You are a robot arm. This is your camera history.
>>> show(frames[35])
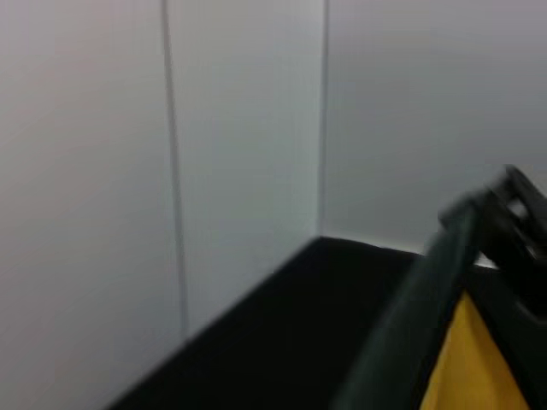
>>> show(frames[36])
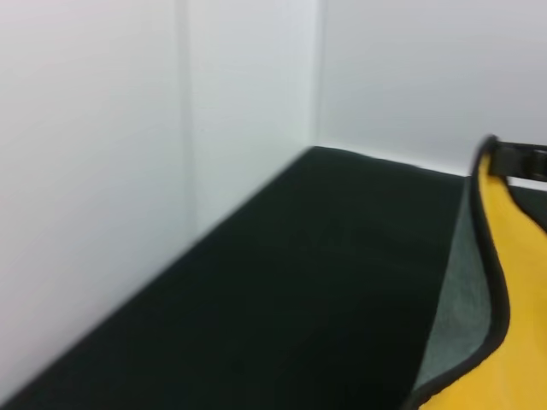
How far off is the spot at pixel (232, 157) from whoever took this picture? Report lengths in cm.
64.9

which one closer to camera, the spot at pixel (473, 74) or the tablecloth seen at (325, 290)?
tablecloth seen at (325, 290)

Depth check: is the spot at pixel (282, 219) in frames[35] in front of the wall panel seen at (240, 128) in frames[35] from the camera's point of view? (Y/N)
N.

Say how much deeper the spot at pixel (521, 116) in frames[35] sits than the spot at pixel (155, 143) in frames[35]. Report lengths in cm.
22.3

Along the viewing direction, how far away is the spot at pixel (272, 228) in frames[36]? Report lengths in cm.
67.1

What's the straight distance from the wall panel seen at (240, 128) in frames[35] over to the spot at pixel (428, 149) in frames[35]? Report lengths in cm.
32.7

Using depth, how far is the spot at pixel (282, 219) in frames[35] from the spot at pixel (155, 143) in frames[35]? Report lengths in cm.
34.5

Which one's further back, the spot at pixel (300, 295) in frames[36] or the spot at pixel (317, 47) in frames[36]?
spot at pixel (317, 47) in frames[36]

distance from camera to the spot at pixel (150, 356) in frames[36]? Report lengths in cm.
46.6

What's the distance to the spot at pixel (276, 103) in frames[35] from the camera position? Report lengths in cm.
75.3

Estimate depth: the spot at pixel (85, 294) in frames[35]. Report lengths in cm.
50.2

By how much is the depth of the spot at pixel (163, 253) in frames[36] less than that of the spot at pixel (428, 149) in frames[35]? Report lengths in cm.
27.2

